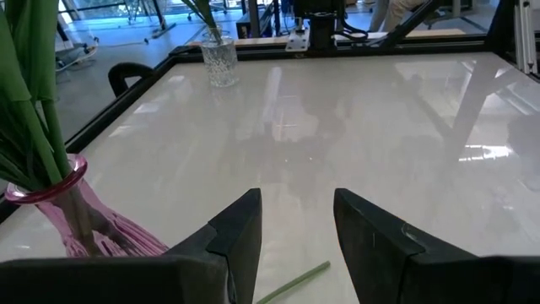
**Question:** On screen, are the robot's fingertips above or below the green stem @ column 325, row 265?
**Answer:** above

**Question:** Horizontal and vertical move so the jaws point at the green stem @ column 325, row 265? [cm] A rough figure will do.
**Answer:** 4 cm to the right, 12 cm down

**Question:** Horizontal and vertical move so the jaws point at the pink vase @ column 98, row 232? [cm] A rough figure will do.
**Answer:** 11 cm to the left, 4 cm down

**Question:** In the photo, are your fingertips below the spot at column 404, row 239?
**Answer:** no

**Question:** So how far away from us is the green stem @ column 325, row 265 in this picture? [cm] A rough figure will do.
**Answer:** 24 cm

